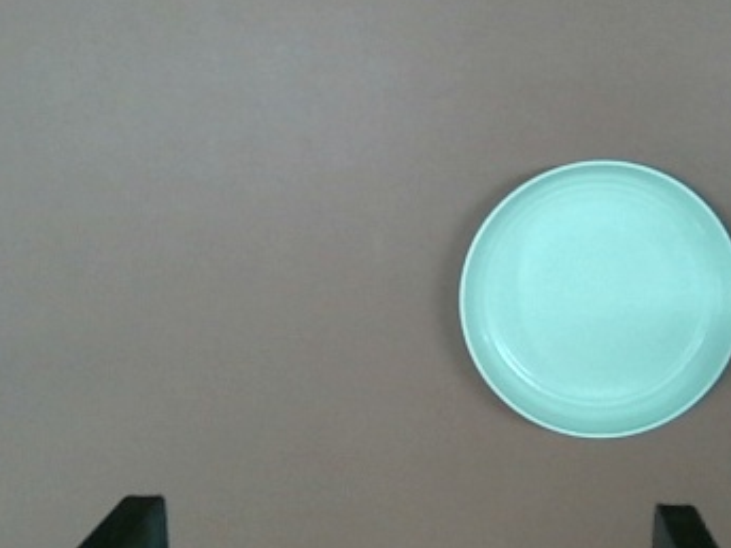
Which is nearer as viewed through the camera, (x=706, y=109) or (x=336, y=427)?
(x=706, y=109)

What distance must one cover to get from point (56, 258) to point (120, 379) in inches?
4.14

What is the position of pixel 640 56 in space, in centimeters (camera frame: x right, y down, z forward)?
(19.5, -15.5, 56.1)

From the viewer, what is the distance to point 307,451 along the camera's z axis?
652 mm

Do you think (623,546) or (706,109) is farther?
(623,546)

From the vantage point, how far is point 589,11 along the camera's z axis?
562mm

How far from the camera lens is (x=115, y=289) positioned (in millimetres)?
659

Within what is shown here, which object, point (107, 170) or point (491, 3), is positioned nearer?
point (491, 3)

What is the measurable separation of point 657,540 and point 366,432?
50.5cm

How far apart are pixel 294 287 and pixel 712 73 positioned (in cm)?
34.4

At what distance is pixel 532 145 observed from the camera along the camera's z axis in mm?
584

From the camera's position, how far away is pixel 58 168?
65.1 centimetres

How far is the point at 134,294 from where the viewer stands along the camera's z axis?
0.66m

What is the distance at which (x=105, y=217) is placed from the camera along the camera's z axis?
0.65 metres

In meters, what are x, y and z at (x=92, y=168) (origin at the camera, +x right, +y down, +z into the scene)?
(-0.204, -0.080, 0.646)

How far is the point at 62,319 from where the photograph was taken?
2.198 ft

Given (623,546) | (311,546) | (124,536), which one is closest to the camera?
(124,536)

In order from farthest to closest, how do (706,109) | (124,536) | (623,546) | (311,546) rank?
(311,546) > (623,546) > (706,109) > (124,536)

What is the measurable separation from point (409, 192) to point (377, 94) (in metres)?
0.07

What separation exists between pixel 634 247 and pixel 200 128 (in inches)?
13.05

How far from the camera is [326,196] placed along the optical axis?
24.32 inches

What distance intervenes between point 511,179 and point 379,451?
0.757 feet

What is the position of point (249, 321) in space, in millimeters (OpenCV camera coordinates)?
(-86, 36, 644)
